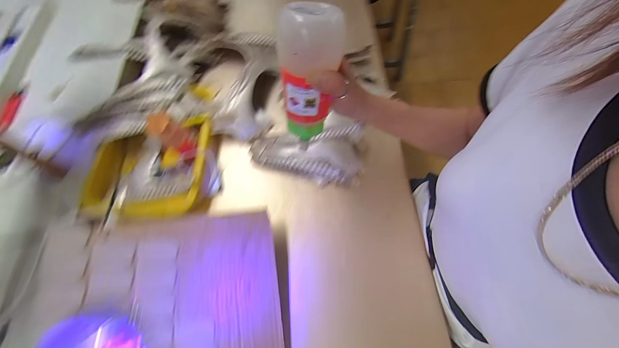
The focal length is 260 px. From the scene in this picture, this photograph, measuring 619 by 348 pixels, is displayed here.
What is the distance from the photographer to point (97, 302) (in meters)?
0.322

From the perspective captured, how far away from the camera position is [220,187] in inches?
18.33

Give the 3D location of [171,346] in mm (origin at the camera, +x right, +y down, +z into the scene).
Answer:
(-174, 217, 328)

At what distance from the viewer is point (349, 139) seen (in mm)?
455

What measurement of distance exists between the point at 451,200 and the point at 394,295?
254 millimetres

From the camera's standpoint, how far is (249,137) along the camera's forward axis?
19.74 inches

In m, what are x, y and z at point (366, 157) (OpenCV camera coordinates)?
(0.102, -0.029, 0.463)

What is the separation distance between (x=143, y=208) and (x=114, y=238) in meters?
0.077

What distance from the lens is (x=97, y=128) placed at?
46.0cm

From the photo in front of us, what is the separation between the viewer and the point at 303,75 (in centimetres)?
24.4

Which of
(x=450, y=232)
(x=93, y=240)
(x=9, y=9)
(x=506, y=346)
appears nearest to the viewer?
(x=506, y=346)

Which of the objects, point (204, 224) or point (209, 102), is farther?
point (209, 102)

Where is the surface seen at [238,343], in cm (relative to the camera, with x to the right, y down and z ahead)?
(-9.3, 22.2, 34.0)

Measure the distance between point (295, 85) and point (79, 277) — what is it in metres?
0.355

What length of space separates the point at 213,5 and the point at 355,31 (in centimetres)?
92.0

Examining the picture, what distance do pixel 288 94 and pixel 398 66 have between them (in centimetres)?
134.6

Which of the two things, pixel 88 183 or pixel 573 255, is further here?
pixel 88 183

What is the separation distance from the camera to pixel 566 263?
0.181 meters

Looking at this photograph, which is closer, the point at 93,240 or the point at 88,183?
the point at 93,240

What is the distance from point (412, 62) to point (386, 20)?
0.949ft

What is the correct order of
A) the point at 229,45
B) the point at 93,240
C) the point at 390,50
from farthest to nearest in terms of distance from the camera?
the point at 390,50
the point at 229,45
the point at 93,240

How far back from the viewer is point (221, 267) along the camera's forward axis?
0.359m

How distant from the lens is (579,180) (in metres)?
0.174
